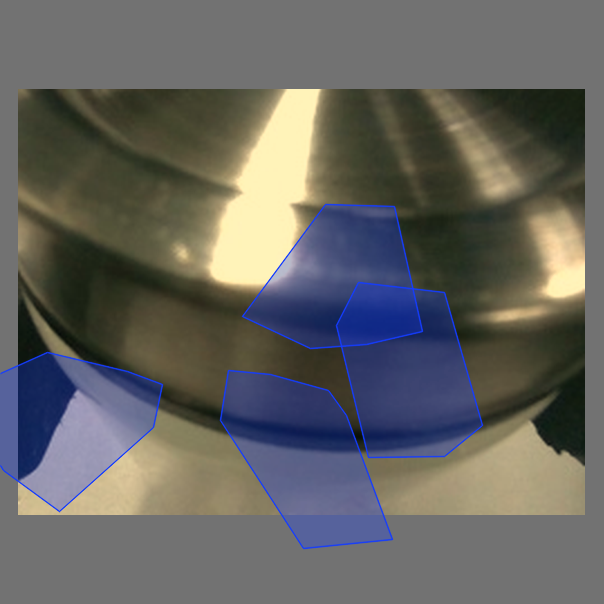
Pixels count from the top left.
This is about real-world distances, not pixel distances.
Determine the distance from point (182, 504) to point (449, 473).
89 millimetres.
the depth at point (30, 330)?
76 millimetres.
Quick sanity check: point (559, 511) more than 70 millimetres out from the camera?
Yes.
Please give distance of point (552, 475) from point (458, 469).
32 millimetres.
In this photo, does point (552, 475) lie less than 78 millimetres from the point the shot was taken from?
No.
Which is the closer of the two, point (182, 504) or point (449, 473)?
Point (182, 504).
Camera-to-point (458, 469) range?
167 millimetres.
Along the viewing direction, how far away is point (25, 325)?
75 millimetres.
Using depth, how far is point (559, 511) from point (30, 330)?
168 millimetres.
